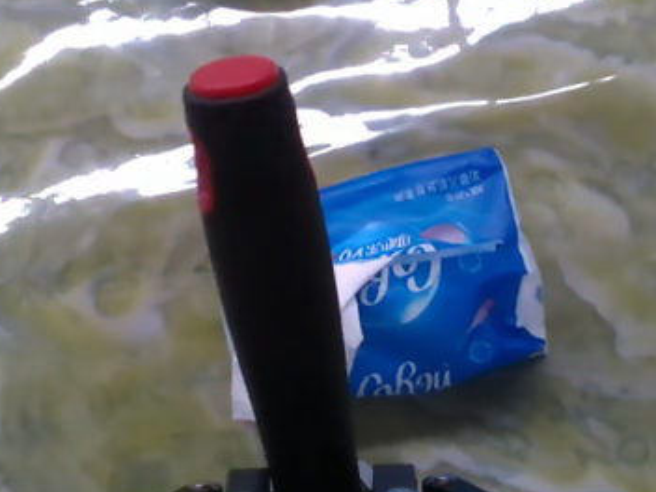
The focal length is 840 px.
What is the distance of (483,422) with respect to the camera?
39.2 centimetres

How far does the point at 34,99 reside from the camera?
0.498 metres

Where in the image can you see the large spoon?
[274,273]

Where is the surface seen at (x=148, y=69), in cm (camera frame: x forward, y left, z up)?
(49.0, 10.4, 10.2)

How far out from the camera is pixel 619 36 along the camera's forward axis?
0.441 m

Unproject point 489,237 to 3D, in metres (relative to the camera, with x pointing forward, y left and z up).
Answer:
(0.373, -0.072, 0.004)

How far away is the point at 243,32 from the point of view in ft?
1.595

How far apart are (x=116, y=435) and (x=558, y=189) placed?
0.253 m

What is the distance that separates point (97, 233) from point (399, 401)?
18.9 cm

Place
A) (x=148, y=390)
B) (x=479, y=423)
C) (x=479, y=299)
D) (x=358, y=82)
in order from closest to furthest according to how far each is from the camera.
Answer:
1. (x=479, y=299)
2. (x=479, y=423)
3. (x=148, y=390)
4. (x=358, y=82)

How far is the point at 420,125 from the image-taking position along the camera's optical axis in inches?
17.54

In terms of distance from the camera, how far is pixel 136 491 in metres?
0.414

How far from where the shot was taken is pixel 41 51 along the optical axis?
1.667 ft

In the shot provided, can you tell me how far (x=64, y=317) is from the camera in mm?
450

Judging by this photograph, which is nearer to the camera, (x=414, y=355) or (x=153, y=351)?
(x=414, y=355)

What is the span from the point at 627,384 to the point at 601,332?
0.026 m

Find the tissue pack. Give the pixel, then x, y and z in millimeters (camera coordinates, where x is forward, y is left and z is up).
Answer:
(433, 291), at (366, -46, -20)

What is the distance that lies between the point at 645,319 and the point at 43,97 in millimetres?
353

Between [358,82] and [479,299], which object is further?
[358,82]
